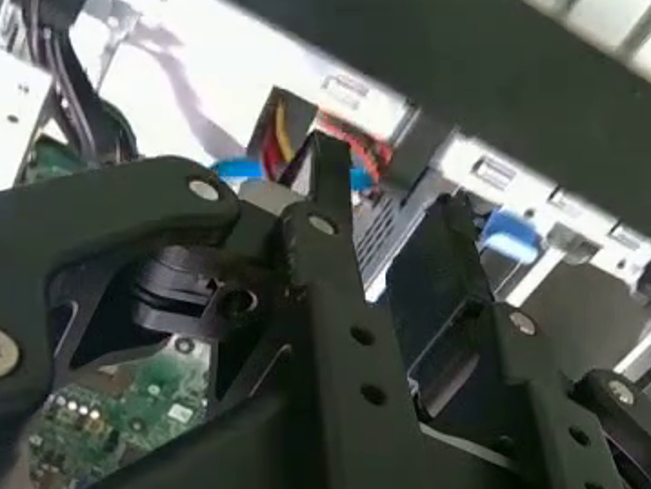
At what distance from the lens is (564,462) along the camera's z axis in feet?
0.291

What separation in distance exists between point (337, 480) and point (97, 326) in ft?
0.166

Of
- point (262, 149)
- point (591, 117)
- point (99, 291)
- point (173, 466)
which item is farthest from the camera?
point (262, 149)

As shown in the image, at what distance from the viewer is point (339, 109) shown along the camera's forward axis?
7.41 inches

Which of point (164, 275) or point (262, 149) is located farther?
point (262, 149)

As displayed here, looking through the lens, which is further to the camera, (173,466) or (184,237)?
(184,237)

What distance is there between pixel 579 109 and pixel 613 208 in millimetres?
32

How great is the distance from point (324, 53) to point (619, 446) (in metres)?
0.112

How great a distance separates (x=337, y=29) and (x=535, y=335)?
89 mm

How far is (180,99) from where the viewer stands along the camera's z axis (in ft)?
1.202

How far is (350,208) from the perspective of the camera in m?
0.141

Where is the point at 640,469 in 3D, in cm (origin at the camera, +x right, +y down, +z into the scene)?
(4.9, 3.5, 11.1)

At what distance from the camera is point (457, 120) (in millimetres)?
185

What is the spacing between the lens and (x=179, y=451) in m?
0.075

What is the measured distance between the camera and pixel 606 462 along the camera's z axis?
0.305 feet

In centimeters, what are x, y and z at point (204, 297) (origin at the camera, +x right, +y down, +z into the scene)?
(-2.0, 0.9, 12.0)

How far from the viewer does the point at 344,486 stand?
0.228 feet

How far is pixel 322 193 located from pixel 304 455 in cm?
7.3

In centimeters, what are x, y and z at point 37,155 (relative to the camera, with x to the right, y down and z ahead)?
(-14.5, -4.5, 36.3)

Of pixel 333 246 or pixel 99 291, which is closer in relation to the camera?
pixel 99 291

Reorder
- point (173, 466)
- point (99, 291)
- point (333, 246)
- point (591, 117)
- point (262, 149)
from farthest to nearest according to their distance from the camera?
1. point (262, 149)
2. point (591, 117)
3. point (333, 246)
4. point (99, 291)
5. point (173, 466)

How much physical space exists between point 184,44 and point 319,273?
10.64 inches

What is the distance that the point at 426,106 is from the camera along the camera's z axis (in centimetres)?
18.4
